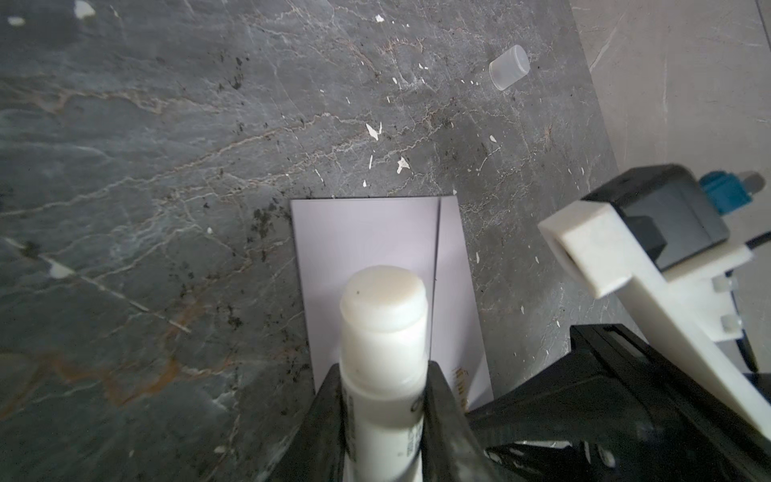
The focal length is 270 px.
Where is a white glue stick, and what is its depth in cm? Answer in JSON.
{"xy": [384, 305], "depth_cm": 6.3}
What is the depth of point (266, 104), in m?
0.117
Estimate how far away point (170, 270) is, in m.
0.088
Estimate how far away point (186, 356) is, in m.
0.087
